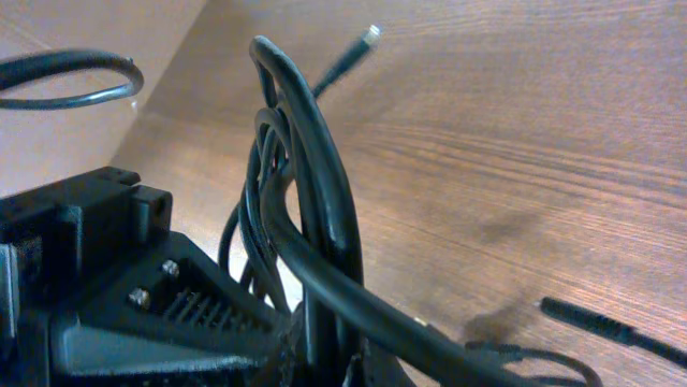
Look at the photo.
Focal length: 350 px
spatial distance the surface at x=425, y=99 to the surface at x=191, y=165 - 43.2 centimeters
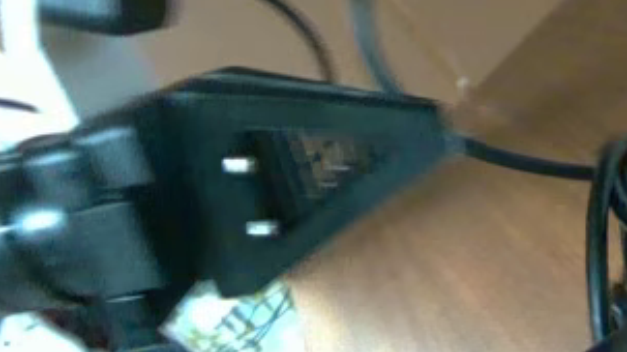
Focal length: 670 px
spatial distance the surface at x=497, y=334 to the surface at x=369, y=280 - 26.6 centimeters
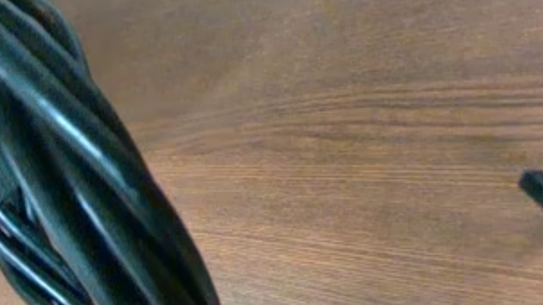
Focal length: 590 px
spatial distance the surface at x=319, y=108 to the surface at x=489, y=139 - 11.9 centimeters
